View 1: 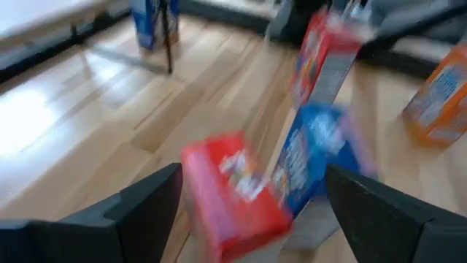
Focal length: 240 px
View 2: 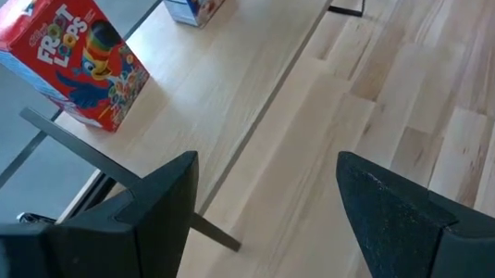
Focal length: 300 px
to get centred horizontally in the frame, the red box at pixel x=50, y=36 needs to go right.
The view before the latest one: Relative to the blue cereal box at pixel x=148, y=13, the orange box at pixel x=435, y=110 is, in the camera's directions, 416 mm to the right, 171 mm down and 79 mm back.
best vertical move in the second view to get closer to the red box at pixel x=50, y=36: up
